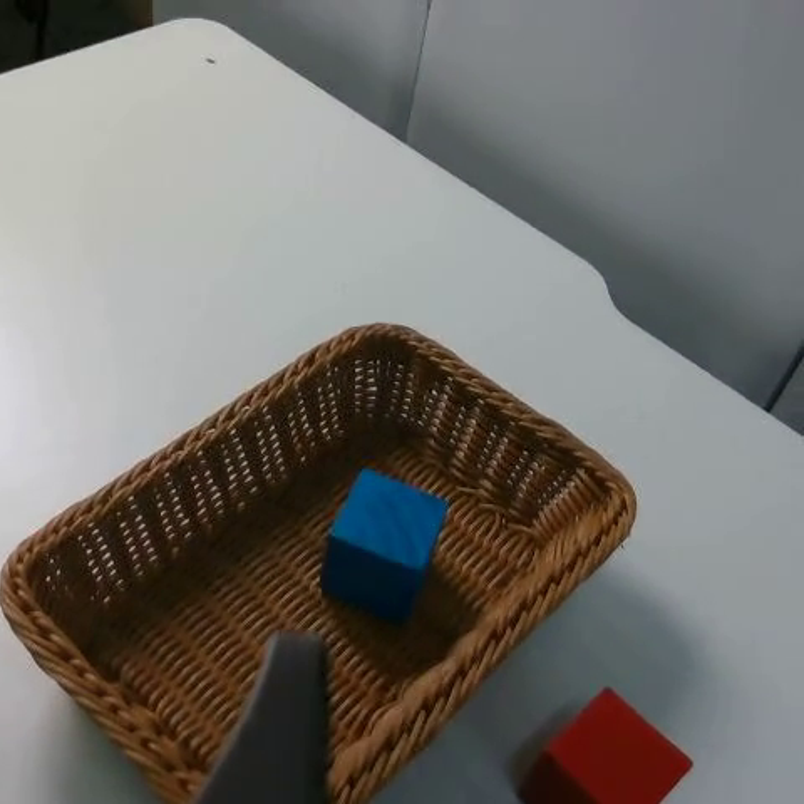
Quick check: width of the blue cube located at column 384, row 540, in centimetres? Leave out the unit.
5.3
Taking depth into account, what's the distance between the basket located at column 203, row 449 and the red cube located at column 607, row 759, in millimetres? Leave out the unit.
245
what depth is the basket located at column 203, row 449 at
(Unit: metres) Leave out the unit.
0.544
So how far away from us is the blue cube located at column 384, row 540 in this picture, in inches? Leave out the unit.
20.0
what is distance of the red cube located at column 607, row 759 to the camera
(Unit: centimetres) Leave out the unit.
45.4
